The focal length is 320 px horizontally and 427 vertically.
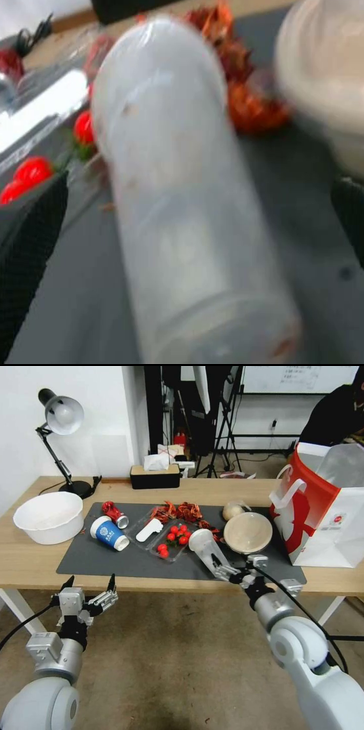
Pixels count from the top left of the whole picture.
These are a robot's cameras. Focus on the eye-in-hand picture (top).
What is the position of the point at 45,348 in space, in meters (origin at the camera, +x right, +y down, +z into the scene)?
(-0.082, 0.075, 0.188)

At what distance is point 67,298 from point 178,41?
0.143m

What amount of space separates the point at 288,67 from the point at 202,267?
0.098 m

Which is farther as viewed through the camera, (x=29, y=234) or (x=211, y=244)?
(x=211, y=244)

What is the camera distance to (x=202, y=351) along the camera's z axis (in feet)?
0.364

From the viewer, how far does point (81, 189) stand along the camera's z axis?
25.5 centimetres

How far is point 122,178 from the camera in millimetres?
156

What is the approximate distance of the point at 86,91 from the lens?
1.207 feet

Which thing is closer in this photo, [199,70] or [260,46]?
[199,70]

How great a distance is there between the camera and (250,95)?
0.247m

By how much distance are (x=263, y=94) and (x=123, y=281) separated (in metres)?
0.147

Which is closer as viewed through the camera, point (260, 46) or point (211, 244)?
point (211, 244)

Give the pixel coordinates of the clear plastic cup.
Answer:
(184, 194)

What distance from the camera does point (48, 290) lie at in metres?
0.218

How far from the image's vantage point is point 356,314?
0.489ft

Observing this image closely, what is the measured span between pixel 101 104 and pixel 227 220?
10.2 centimetres

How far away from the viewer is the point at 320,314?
15.4 cm

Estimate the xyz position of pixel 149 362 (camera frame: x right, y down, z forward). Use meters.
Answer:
(-0.012, 0.051, 0.120)
